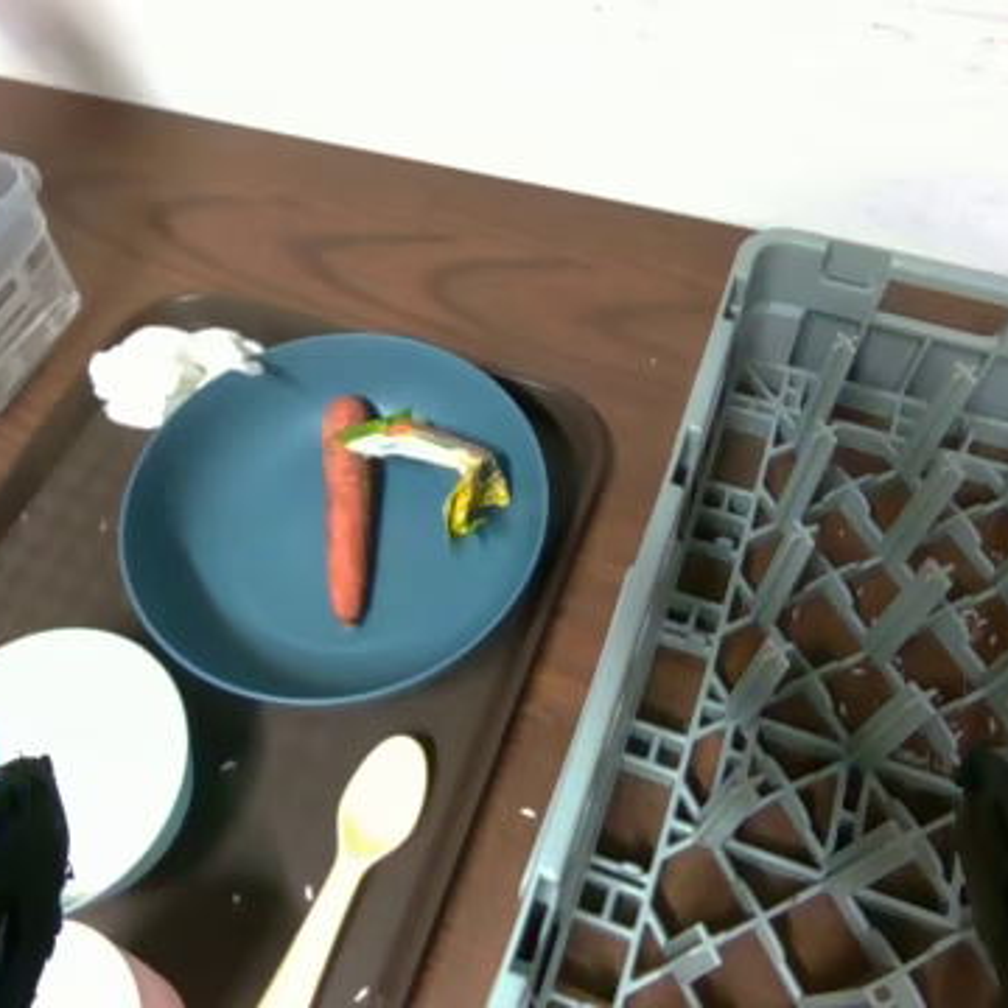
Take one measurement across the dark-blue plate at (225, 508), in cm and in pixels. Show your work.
Physical size: about 20.4 cm
Edges: (121, 519), (547, 519)
Size in the image = 547 - 121 = 426 px
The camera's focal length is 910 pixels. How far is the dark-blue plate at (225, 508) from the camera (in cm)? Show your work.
Distance = focal length * physical size / size in the image = 910 * 20.4 / 426 = 43.6 cm
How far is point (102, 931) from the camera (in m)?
0.38
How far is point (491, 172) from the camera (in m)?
0.62
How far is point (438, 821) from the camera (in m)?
0.39
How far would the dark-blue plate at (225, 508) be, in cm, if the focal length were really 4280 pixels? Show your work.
Distance = focal length * physical size / size in the image = 4280 * 20.4 / 426 = 205.0 cm
